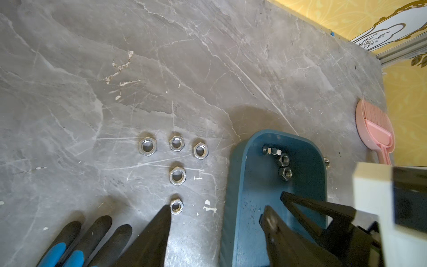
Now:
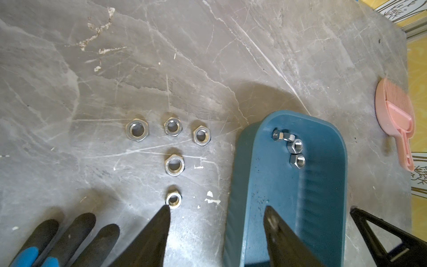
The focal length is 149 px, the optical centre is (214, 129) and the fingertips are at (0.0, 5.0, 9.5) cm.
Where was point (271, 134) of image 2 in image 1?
[260, 150]
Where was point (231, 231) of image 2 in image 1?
[227, 236]
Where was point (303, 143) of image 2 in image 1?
[289, 157]
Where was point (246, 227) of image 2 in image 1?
[237, 235]
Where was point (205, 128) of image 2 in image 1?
[203, 144]
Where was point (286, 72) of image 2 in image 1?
[272, 96]
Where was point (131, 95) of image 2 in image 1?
[143, 118]
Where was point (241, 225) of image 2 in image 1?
[233, 232]
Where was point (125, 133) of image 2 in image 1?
[137, 149]
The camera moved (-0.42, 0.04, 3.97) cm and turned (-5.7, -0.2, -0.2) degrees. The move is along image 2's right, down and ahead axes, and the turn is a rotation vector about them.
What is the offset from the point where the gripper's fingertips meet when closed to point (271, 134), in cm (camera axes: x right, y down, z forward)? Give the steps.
Match in image 1: (260, 150)
Lens distortion: small, but non-square pixels can throw off triangulation
Estimated depth ≈ 24.8 cm
Right of the camera = (x − centre x) × depth ÷ focal length = (271 − 214) × 24.8 ÷ 149 = 9.5 cm
Down from the camera = (y − centre y) × depth ÷ focal length = (134 − 129) × 24.8 ÷ 149 = 0.8 cm
Offset = (right, down, depth) − fingertips = (9.5, 0.8, 24.8) − (0.0, 5.0, 9.5) = (9.5, -4.2, 15.3) cm
Would closing now pinch that exact spot? no
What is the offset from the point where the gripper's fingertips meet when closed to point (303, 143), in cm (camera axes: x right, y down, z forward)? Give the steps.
Match in image 1: (289, 157)
Lens distortion: small
With the camera's turn undone = (289, 157) rotated by (5.7, 0.2, 0.2) degrees = (289, 142)
Disparity in x = 289 − 303 = -14 px
Pixels from centre = 289 − 214 = 75 px
Depth = (focal length × move right − pixels from centre × move ahead) ÷ disparity = (149 × (-0.42) − 75 × 3.97) ÷ (-14) = (-62.58 − 297.75) ÷ (-14) = -360.33 ÷ (-14) = 25.7 cm
Right of the camera = (x − centre x) × depth ÷ focal length = (303 − 214) × 25.7 ÷ 149 = 15.4 cm
Down from the camera = (y − centre y) × depth ÷ focal length = (143 − 129) × 25.7 ÷ 149 = 2.4 cm
Offset = (right, down, depth) − fingertips = (15.4, 2.4, 25.7) − (0.0, 5.0, 9.5) = (15.4, -2.6, 16.2) cm
Would closing now pinch that exact spot? no
